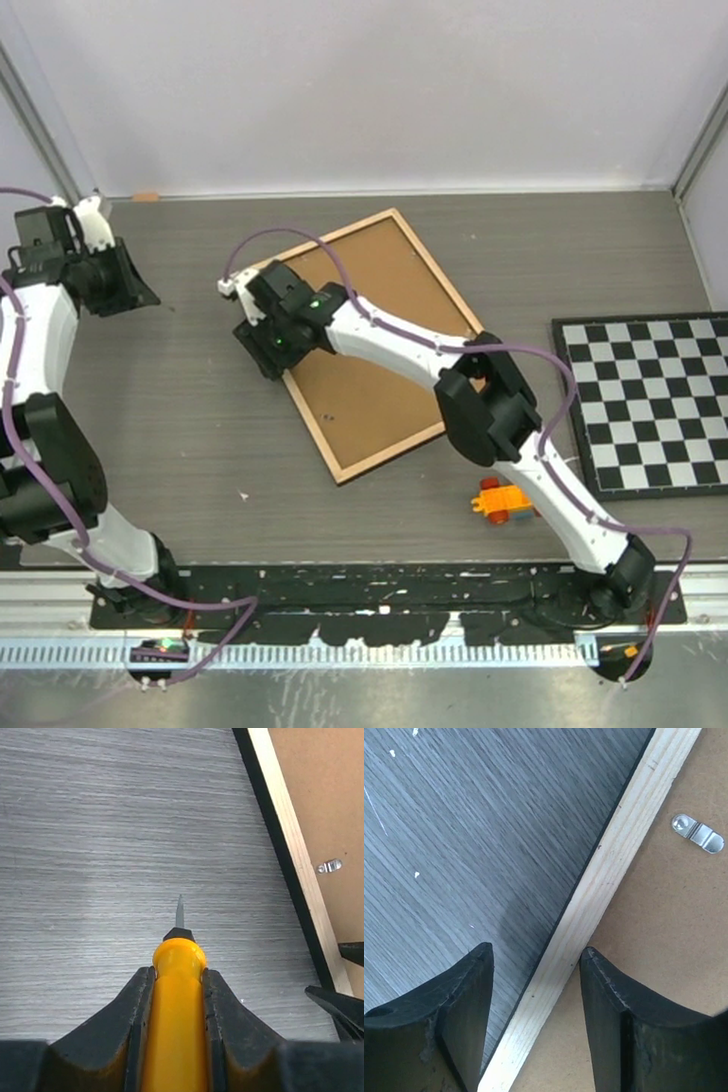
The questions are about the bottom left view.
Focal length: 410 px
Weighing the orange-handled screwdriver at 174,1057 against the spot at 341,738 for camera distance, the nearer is the orange-handled screwdriver at 174,1057.
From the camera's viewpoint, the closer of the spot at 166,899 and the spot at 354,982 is the spot at 166,899.
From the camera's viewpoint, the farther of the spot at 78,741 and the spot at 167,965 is the spot at 78,741.
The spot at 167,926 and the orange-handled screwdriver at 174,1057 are 8.4 inches apart.
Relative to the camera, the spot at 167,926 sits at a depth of 12.0 inches.
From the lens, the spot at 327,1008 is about 12.1 inches away.
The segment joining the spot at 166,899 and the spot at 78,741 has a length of 4.8 inches.
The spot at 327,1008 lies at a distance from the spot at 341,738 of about 8.3 inches.
